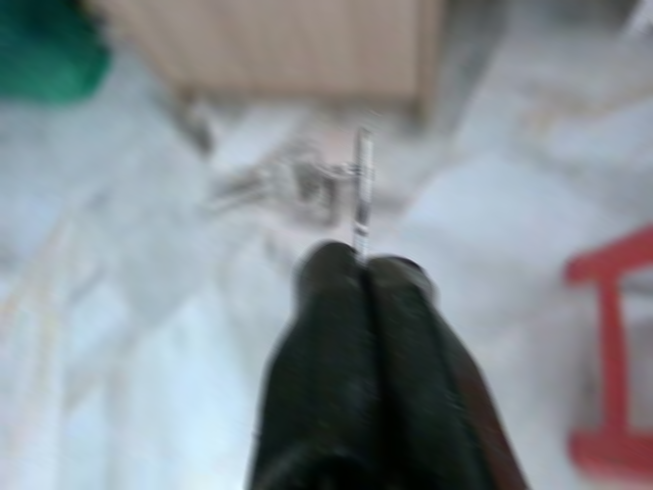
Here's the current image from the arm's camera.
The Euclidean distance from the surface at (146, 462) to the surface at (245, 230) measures 469 mm.
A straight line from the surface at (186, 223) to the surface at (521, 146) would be 705 mm long.
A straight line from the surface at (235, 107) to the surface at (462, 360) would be 990 mm long.
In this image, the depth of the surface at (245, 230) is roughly 855 mm.
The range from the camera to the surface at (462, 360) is 62 mm.
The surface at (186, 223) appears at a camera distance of 886 mm.
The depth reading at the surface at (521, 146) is 809 mm.
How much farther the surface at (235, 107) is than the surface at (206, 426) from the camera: 212 mm.
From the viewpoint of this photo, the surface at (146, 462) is 752 mm away.
